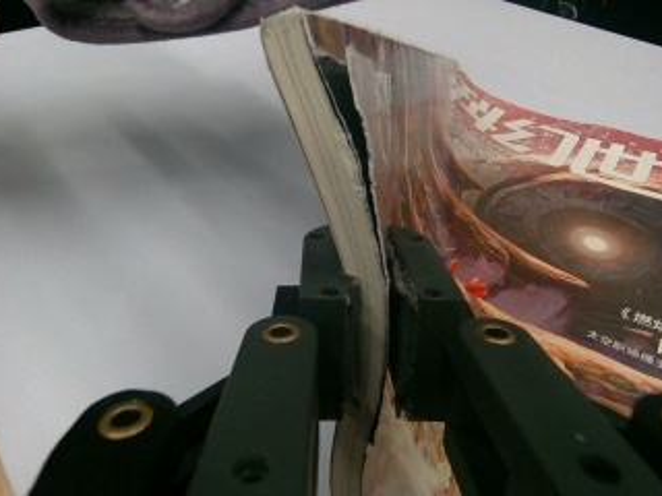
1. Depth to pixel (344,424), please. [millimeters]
approximately 86 mm
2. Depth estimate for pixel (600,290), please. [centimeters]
approximately 16.9 cm
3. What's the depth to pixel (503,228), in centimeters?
approximately 19.3 cm
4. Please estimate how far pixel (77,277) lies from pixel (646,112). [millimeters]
approximately 334 mm
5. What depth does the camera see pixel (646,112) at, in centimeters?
approximately 28.5 cm
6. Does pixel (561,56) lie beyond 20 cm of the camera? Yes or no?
yes
